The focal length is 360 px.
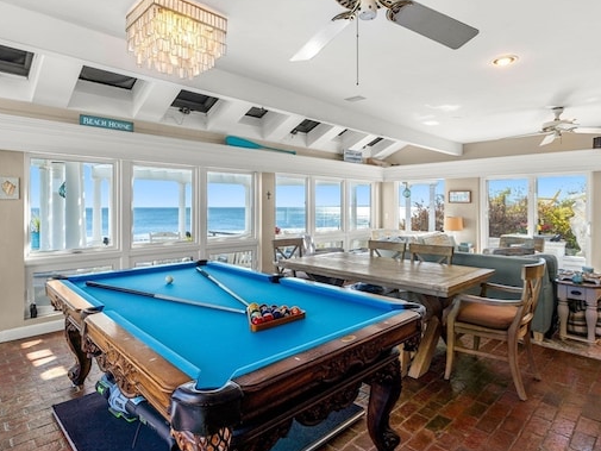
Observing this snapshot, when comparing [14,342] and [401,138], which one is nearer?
[14,342]

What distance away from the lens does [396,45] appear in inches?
116

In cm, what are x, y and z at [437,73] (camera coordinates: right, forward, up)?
(139, 353, 155)

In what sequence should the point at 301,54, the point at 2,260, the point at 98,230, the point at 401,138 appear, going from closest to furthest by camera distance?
1. the point at 301,54
2. the point at 2,260
3. the point at 98,230
4. the point at 401,138

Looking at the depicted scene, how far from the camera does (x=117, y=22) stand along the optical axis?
2.71 metres

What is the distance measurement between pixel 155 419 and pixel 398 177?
7247mm

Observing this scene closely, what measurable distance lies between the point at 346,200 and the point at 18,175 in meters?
5.46

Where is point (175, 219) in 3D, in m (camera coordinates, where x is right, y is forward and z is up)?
(-1.81, 5.27, 0.09)

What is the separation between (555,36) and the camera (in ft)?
8.84

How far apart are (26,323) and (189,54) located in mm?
3528

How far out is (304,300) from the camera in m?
2.27

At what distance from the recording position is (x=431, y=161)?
7.66 metres

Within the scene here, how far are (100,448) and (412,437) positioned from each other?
1.85 metres

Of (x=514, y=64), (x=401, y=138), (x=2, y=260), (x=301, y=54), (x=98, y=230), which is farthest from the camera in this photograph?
(x=401, y=138)

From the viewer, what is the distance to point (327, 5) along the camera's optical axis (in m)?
2.40

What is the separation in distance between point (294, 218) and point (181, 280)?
4079mm

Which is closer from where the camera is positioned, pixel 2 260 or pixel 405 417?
pixel 405 417

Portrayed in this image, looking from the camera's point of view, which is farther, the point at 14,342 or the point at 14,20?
the point at 14,342

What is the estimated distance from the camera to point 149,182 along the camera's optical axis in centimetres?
494

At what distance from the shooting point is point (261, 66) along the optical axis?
137 inches

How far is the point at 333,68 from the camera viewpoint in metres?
3.47

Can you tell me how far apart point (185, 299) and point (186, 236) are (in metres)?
3.14

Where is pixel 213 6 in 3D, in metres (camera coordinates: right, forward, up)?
(-0.59, 2.45, 1.51)
